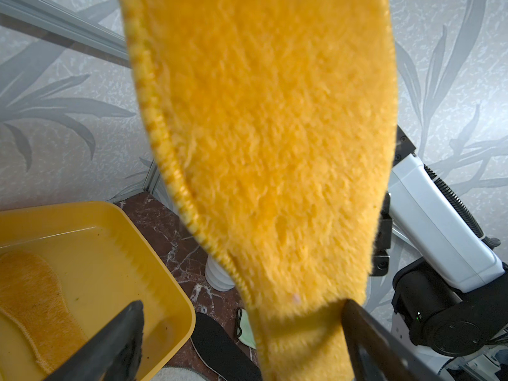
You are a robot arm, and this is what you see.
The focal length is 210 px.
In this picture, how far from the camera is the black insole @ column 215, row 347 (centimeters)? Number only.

44.5

